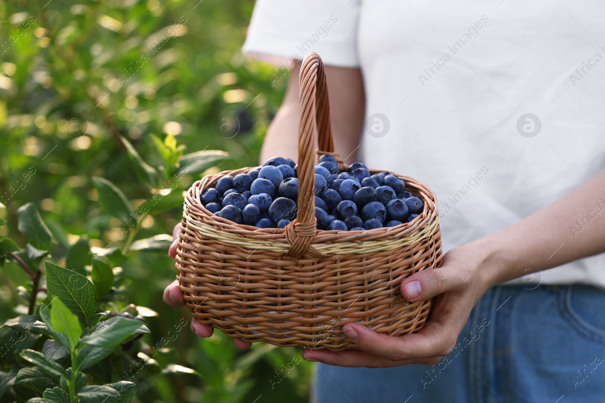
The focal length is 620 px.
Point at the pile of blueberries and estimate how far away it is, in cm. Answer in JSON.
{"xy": [330, 197], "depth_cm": 53.9}
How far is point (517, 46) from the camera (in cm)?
63.4
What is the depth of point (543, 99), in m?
0.63
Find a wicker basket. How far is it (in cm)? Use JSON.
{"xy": [304, 258], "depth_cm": 49.4}
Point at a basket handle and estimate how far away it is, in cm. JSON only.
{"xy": [307, 155], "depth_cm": 48.5}
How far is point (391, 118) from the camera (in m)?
0.70
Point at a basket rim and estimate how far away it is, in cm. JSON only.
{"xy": [319, 235], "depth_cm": 48.5}
